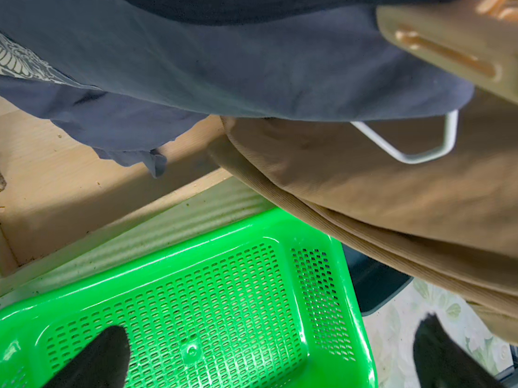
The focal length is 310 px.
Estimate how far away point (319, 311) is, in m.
0.408
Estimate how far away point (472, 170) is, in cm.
17.0
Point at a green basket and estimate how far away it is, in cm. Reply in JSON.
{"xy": [237, 312], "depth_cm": 40.5}
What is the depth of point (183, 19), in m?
0.121
